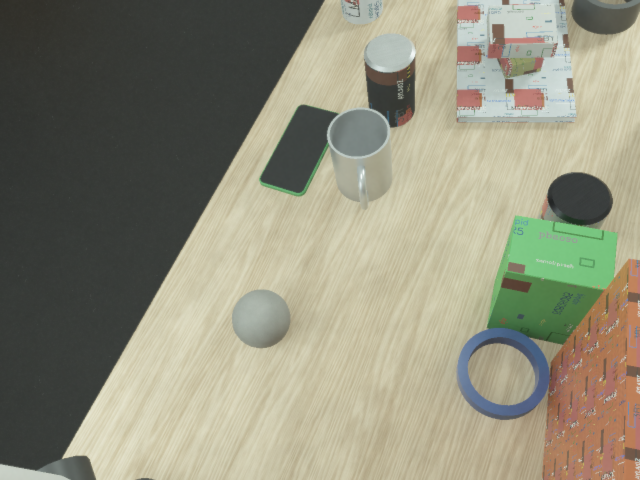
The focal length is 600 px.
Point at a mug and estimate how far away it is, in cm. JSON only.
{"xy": [359, 141], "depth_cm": 81.1}
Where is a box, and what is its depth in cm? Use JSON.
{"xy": [550, 277], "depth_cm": 55.2}
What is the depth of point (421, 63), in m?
0.905
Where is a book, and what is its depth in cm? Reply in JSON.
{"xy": [512, 93], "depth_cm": 84.3}
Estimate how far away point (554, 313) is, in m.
0.615
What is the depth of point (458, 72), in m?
0.873
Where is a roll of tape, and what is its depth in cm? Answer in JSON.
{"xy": [523, 347], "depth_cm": 67.4}
